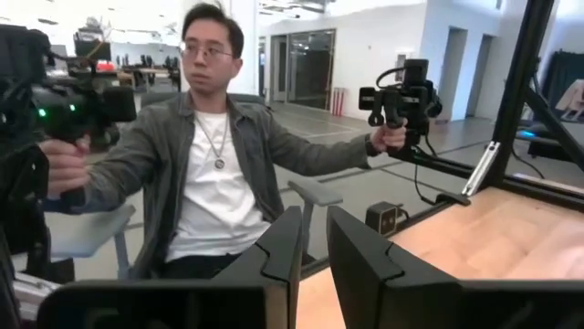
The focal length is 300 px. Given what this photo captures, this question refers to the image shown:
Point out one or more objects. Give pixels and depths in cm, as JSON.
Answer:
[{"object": "seated person", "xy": [214, 174], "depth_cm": 68.8}]

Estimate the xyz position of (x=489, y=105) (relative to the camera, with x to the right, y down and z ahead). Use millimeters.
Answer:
(3396, -1035, 5000)

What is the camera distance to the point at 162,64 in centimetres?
400.9

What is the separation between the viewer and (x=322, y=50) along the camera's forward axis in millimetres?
5053

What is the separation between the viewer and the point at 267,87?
205.83 inches

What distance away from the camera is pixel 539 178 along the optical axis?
28.83 inches

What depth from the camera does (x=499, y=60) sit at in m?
4.820

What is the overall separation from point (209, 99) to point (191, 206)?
253 mm

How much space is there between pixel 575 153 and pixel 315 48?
4876mm

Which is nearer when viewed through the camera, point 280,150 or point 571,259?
point 571,259

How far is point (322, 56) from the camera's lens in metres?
5.072

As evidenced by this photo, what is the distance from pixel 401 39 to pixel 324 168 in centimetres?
479.4

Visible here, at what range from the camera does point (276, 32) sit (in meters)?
5.034

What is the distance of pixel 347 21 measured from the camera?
492.0 cm

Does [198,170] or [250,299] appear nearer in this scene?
[250,299]

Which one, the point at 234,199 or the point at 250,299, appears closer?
the point at 250,299

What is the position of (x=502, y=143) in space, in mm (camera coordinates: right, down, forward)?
(489, -54, 676)

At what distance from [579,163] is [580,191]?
9.2cm
